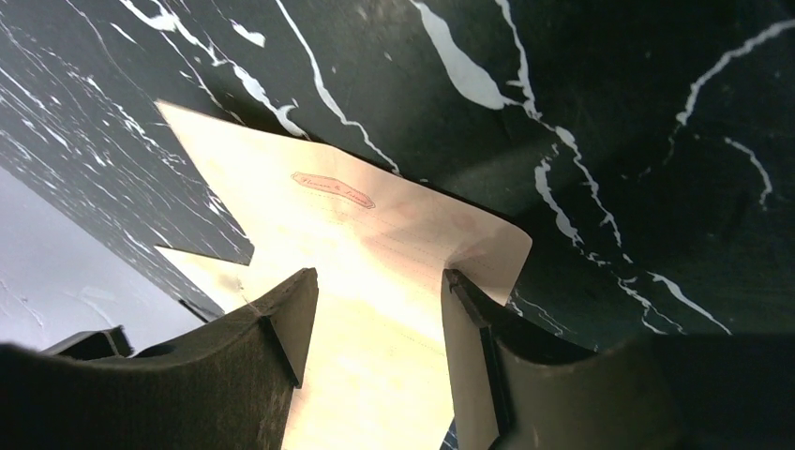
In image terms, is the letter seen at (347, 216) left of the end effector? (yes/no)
Yes
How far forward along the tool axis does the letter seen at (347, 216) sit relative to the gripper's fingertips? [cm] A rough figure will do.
2
